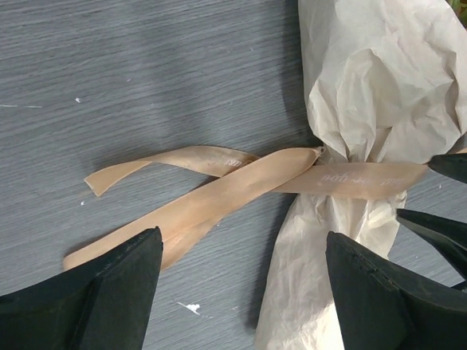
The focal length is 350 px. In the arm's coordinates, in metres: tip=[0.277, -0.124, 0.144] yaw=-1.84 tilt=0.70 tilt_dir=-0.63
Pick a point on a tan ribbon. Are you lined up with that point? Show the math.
Tan ribbon: at (282, 173)
Going straight down, the gripper lands at: (195, 179)
Error right in the picture ≈ 0.064 m
Error up in the picture ≈ 0.005 m
Picture right, in the arm's axes = (cos(yaw), sin(yaw)) = (cos(-1.84), sin(-1.84)) = (-0.266, -0.964)
Picture up, in the arm's axes = (-sin(yaw), cos(yaw)) = (0.964, -0.266)
Move = error right × picture right + error up × picture up = 0.064 × (-0.266, -0.964) + 0.005 × (0.964, -0.266) = (-0.012, -0.063) m
Goal = tip + move = (0.277, -0.124) + (-0.012, -0.063) = (0.265, -0.187) m
Length of the move = √((-0.012)² + (-0.063)²) = 0.064 m
Lined up (within 0.02 m)? 0.064 ≥ 0.02, so no
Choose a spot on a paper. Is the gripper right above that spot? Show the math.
Paper: at (397, 77)
Going straight down, the gripper lands at: (195, 179)
Error right in the picture ≈ 0.116 m
Error up in the picture ≈ 0.073 m
Picture right, in the arm's axes = (cos(yaw), sin(yaw)) = (cos(-1.84), sin(-1.84)) = (-0.266, -0.964)
Picture up, in the arm's axes = (-sin(yaw), cos(yaw)) = (0.964, -0.266)
Move = error right × picture right + error up × picture up = 0.116 × (-0.266, -0.964) + 0.073 × (0.964, -0.266) = (0.040, -0.131) m
Goal = tip + move = (0.277, -0.124) + (0.040, -0.131) = (0.317, -0.255) m
Length of the move = √(0.040² + (-0.131)²) = 0.137 m
Lined up (within 0.02 m)? 0.137 ≥ 0.02, so no
